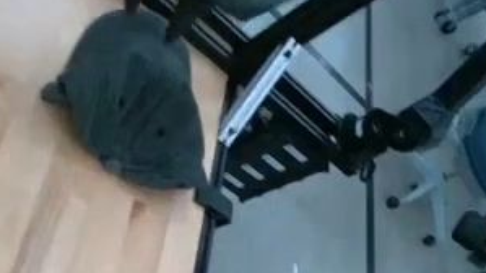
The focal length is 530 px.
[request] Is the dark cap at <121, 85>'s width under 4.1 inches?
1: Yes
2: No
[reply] 2
